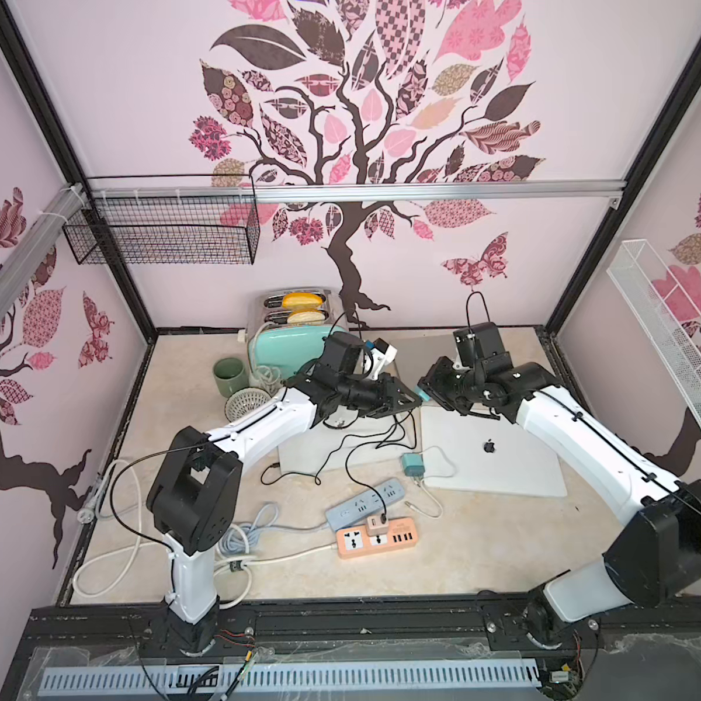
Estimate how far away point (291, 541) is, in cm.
86.0
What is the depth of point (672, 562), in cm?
42.8
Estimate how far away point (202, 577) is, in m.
0.596
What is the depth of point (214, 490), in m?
0.486
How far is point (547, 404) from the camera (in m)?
0.546
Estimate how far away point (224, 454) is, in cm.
50.0
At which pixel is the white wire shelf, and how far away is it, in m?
(659, 314), 0.873 m
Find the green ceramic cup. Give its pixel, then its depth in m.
(230, 375), 1.056 m
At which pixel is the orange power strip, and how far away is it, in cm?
(401, 534), 83.8 cm
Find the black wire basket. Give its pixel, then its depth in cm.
(211, 216), 95.2 cm
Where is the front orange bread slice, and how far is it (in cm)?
(299, 316), 100.0 cm
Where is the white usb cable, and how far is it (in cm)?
(420, 479), 93.0 cm
